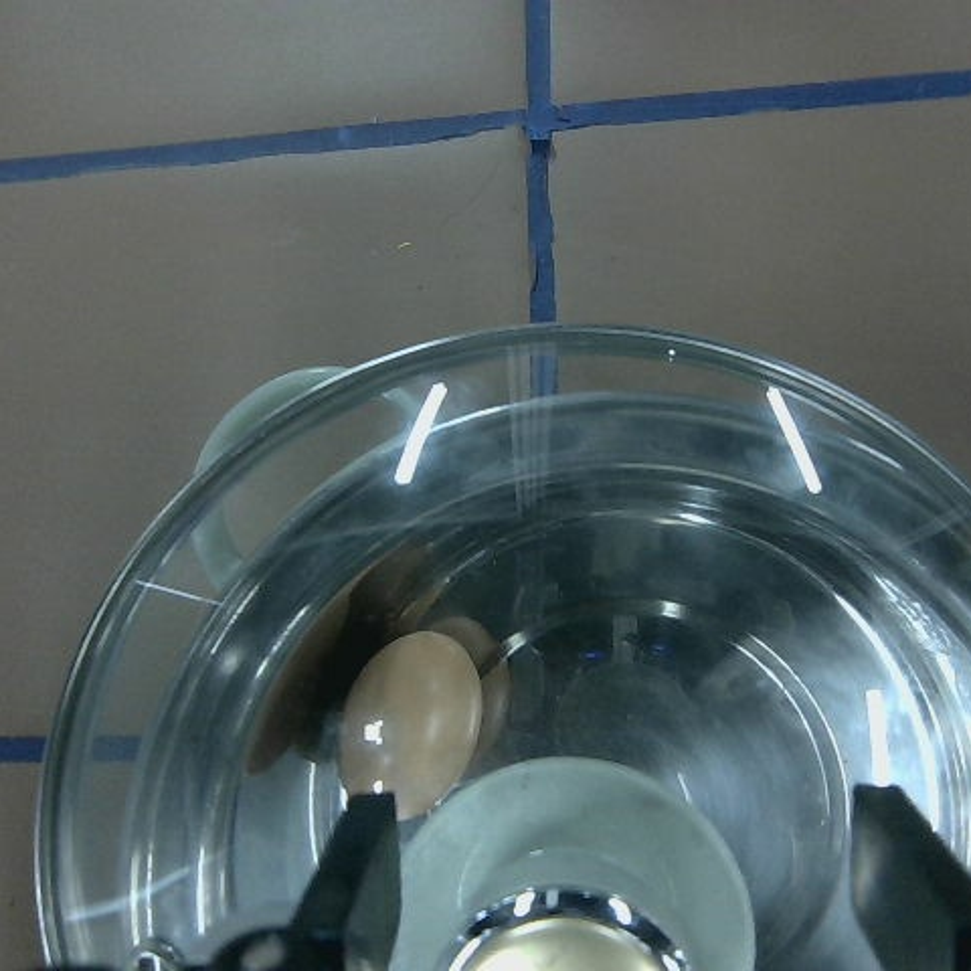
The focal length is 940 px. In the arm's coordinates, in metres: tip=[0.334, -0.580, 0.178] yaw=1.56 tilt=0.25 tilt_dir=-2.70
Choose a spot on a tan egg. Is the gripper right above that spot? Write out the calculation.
Tan egg: at (413, 709)
Going straight down, the gripper lands at: (630, 765)
Error right in the picture ≈ -0.066 m
Error up in the picture ≈ 0.006 m
Picture right, in the arm's axes = (cos(yaw), sin(yaw)) = (cos(1.56), sin(1.56)) = (0.011, 1.000)
Picture up, in the arm's axes = (-sin(yaw), cos(yaw)) = (-1.000, 0.011)
Move = error right × picture right + error up × picture up = -0.066 × (0.011, 1.000) + 0.006 × (-1.000, 0.011) = (-0.007, -0.066) m
Goal = tip + move = (0.334, -0.580) + (-0.007, -0.066) = (0.327, -0.646) m
Length of the move = √((-0.007)² + (-0.066)²) = 0.066 m
Lined up (within 0.02 m)? 0.066 ≥ 0.02, so no
